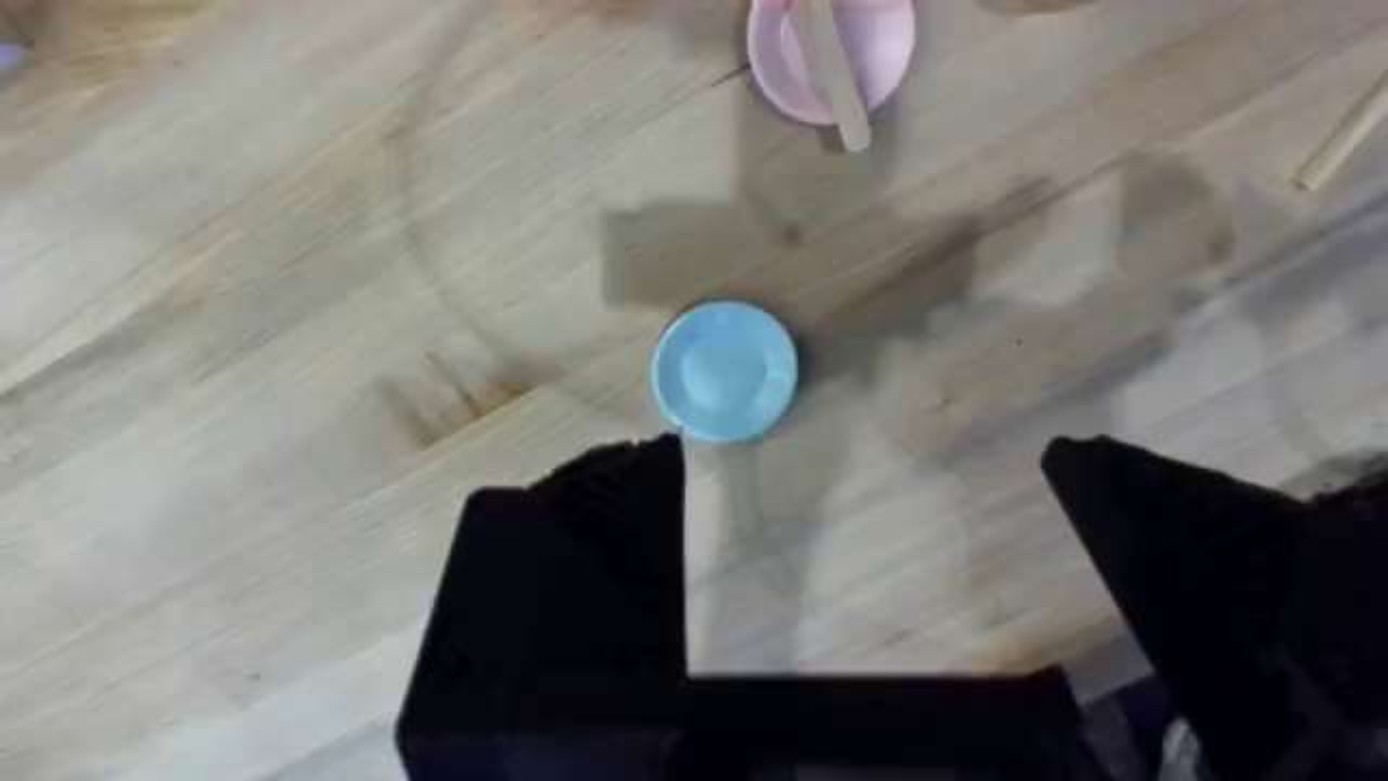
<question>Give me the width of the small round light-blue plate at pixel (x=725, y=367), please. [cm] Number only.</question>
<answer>7.9</answer>
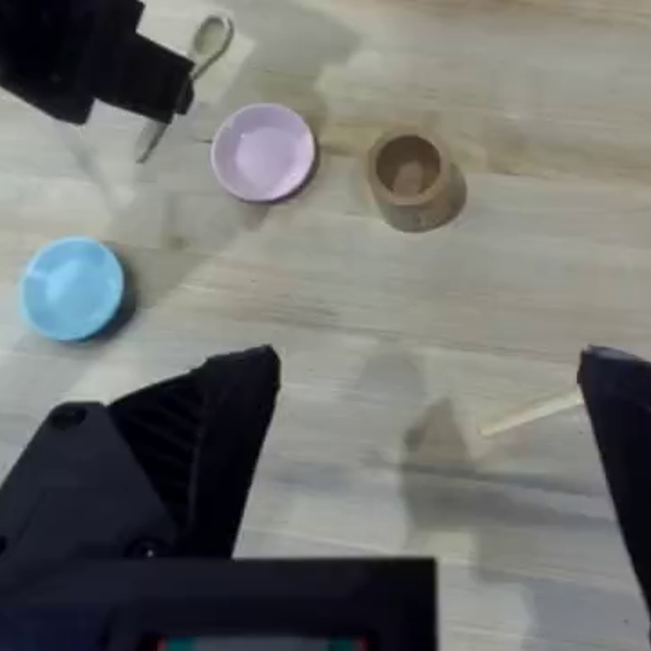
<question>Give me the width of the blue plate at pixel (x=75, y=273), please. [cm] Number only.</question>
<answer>7.9</answer>
